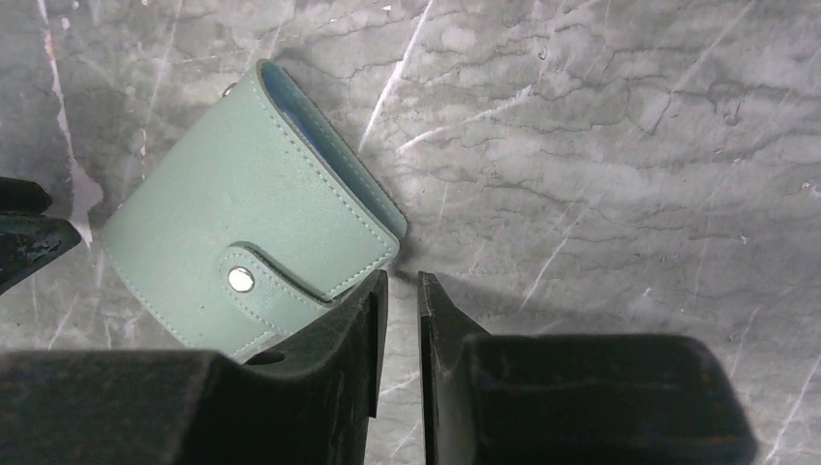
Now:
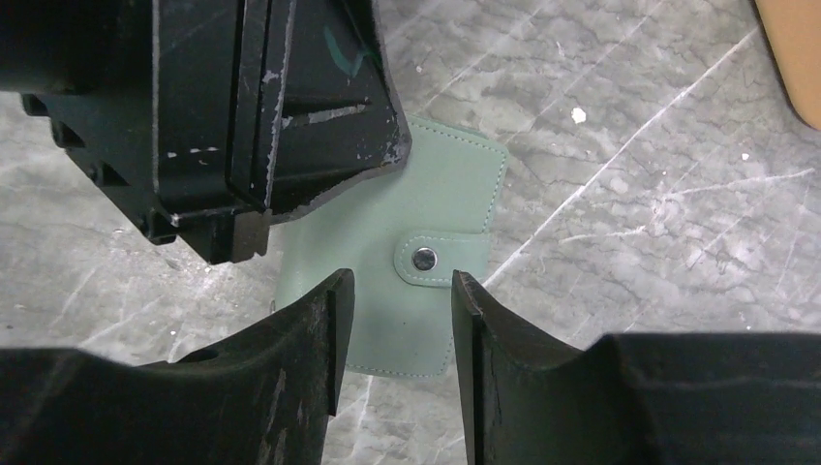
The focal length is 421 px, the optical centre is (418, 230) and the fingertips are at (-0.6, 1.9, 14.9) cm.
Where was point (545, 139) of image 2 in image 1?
[319, 18]
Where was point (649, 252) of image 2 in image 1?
[554, 126]
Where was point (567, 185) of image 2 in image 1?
[377, 69]
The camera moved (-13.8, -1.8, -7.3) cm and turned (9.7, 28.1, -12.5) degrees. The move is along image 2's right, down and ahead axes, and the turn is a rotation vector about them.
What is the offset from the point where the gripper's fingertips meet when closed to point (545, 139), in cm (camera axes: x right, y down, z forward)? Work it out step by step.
Match in image 1: (319, 18)
Lens distortion: small
With the camera's turn undone = (319, 18) rotated by (-9.7, -28.1, 12.5) degrees = (127, 20)
Shift in x = 127 − 545 = -418 px
Pixels from centre = 127 − 418 = -291 px
Depth = (focal length × move right − pixels from centre × move ahead) ÷ shift = (421 × (-13.8) − (-291) × (-7.3)) ÷ (-418) = (-5809.8 − 2124.3) ÷ (-418) = -7934.1 ÷ (-418) = 19.0 cm
Right of the camera = (x − centre x) × depth ÷ focal length = (545 − 418) × 19.0 ÷ 421 = 5.7 cm
Down from the camera = (y − centre y) × depth ÷ focal length = (139 − 230) × 19.0 ÷ 421 = -4.1 cm
From the fingertips = (right, down, depth) − fingertips = (5.7, -4.1, 19.0) − (-0.6, 1.9, 14.9) = (6.3, -6.0, 4.1) cm
If I closed now, would that point be between the fingertips? no
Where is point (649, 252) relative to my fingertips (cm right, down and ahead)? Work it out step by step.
Match in image 1: (554, 126)
Lens distortion: small
With the camera's turn undone = (554, 126) rotated by (-9.7, -28.1, 12.5) degrees = (353, 210)
Shift in x = 353 − 649 = -296 px
Pixels from centre = 353 − 418 = -65 px
Depth = (focal length × move right − pixels from centre × move ahead) ÷ shift = (421 × (-13.8) − (-65) × (-7.3)) ÷ (-296) = (-5809.8 − 474.5) ÷ (-296) = -6284.3 ÷ (-296) = 21.2 cm
Right of the camera = (x − centre x) × depth ÷ focal length = (649 − 418) × 21.2 ÷ 421 = 11.6 cm
Down from the camera = (y − centre y) × depth ÷ focal length = (252 − 230) × 21.2 ÷ 421 = 1.1 cm
From the fingertips = (right, down, depth) − fingertips = (11.6, 1.1, 21.2) − (-0.6, 1.9, 14.9) = (12.2, -0.8, 6.3) cm
If I closed now, would that point be between the fingertips? no
